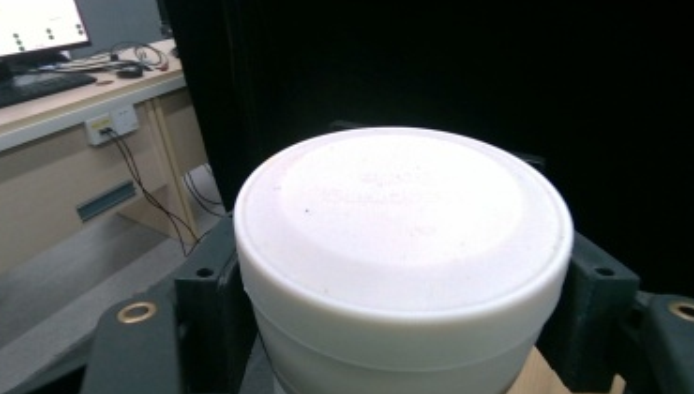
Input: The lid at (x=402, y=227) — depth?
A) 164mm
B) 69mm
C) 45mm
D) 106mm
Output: B) 69mm
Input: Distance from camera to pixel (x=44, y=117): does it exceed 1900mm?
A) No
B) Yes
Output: A) No
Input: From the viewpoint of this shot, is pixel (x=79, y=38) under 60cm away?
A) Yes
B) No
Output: B) No
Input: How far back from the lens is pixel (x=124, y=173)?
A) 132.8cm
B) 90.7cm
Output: A) 132.8cm
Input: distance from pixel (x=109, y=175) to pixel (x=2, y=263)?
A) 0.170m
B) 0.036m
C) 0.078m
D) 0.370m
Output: D) 0.370m
